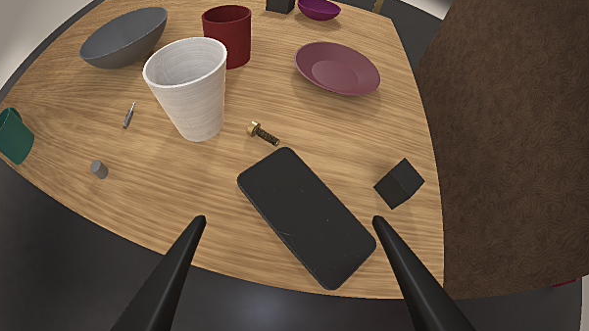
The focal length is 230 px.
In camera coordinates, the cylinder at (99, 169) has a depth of two hundred one millimetres.
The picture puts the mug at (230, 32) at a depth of two hundred seventy-two millimetres.
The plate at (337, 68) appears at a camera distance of three hundred sixty-one millimetres.
